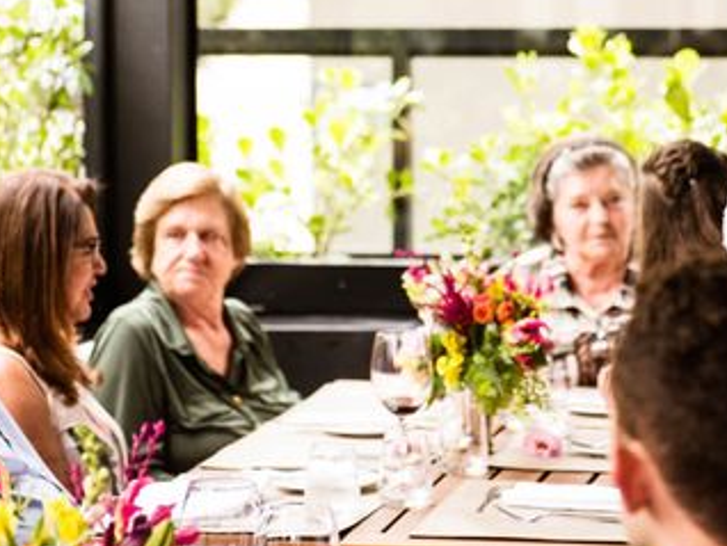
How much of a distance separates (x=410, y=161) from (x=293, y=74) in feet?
1.50

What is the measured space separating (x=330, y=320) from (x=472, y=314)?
6.79 feet

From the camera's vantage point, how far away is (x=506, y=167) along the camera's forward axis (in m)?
6.44

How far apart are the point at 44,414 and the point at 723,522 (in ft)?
8.34

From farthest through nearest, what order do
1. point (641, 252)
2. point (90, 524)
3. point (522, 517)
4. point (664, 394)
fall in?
point (641, 252), point (522, 517), point (90, 524), point (664, 394)

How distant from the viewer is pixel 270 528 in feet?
8.19

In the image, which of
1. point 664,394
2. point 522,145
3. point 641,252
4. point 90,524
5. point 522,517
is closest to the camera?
point 664,394

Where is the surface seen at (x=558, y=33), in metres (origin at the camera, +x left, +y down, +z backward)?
(-0.61, -0.75, -6.50)

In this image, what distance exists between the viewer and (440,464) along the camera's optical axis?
426 centimetres

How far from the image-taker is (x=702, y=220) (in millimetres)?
4674

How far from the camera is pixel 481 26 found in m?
6.54

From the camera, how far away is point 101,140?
20.6ft

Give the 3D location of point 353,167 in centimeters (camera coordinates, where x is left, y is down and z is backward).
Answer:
(3, -33, -655)

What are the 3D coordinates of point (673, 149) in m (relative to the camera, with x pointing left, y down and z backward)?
(-0.71, -0.28, -4.76)

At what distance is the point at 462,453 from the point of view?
14.2 feet

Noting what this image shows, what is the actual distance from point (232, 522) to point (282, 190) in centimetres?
404

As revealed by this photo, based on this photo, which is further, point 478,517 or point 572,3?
point 572,3

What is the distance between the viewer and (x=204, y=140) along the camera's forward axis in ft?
21.3

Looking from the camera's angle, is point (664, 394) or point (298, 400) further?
point (298, 400)

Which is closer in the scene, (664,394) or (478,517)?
(664,394)

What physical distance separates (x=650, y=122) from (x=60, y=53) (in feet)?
5.81

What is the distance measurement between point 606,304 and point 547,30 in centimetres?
127

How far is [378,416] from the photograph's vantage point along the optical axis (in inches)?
193
